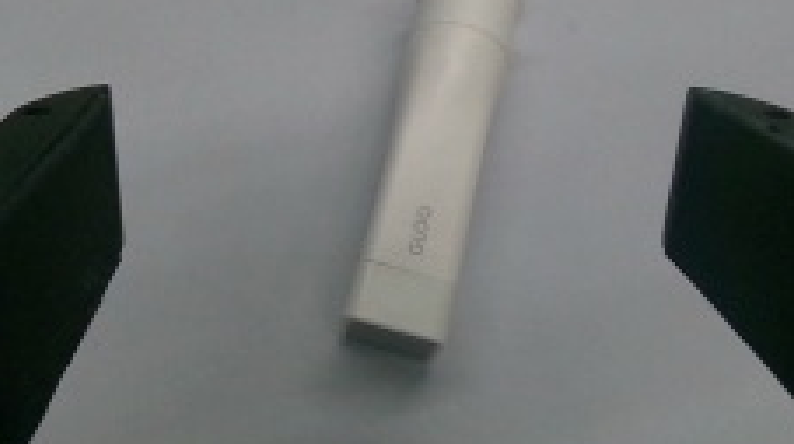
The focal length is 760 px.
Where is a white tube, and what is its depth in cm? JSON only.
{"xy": [435, 159], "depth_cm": 15.6}
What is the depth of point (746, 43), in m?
0.202
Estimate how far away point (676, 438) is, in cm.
15.0
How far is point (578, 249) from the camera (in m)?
0.169
